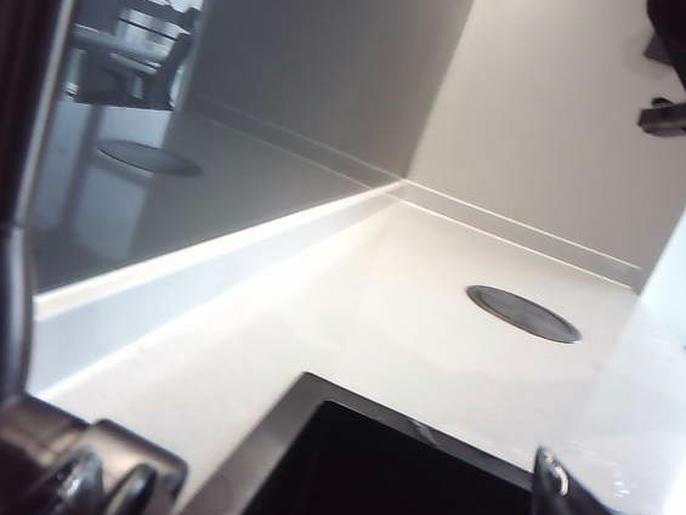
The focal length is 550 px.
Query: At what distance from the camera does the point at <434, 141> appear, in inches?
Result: Maybe 50.4 inches.
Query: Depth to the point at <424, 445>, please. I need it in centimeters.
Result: Its depth is about 37.7 centimeters.
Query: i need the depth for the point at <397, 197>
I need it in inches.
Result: That's 49.8 inches.
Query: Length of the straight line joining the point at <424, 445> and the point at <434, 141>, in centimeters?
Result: About 100.1 centimeters, straight-line.
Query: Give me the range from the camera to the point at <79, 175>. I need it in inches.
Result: Close to 12.3 inches.
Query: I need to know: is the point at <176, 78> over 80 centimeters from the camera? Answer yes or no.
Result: No.
